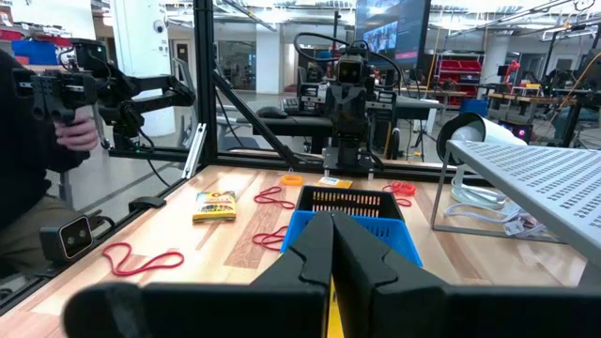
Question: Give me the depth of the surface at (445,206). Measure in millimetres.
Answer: That's 612 mm.

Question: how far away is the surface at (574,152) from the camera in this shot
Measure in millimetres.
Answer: Close to 428 mm.

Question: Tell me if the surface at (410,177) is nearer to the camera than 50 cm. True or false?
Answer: false

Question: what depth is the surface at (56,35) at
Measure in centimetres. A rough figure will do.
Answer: Around 407 cm.

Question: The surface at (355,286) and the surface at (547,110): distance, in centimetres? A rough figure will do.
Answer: Just about 529 cm.

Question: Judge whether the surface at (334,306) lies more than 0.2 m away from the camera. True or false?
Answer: true

